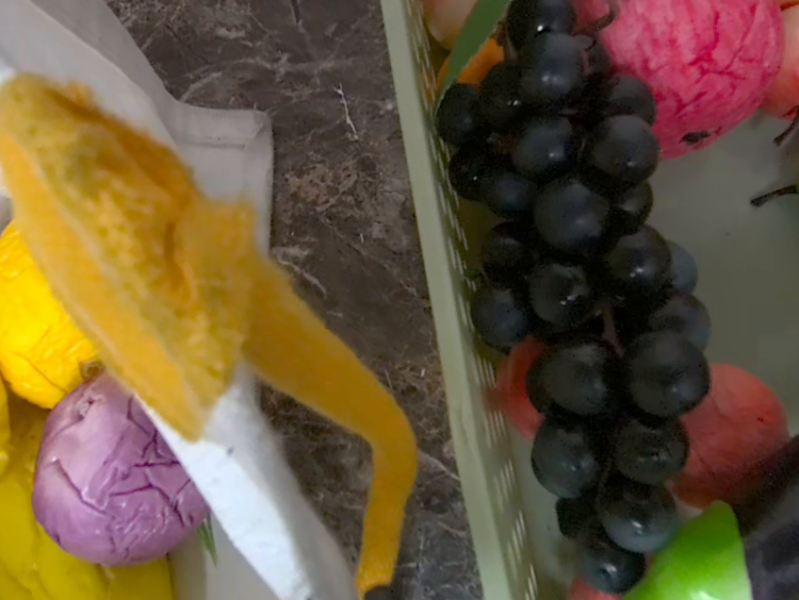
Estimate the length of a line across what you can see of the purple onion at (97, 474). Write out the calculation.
Physical span ≈ 4.9 cm
Edges: (54, 410), (154, 559)
Apparent span = √((154 − 54)² + (559 − 410)²) = 179 px
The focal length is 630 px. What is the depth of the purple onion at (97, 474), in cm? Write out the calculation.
Depth = focal length × physical span / apparent span = 630 × 4.9 / 179 = 17.2 cm
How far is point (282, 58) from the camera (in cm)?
28.2
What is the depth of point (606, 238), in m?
0.162
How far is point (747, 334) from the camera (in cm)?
21.4
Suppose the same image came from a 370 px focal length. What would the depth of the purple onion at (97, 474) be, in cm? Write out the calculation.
Depth = focal length × physical span / apparent span = 370 × 4.9 / 179 = 10.1 cm
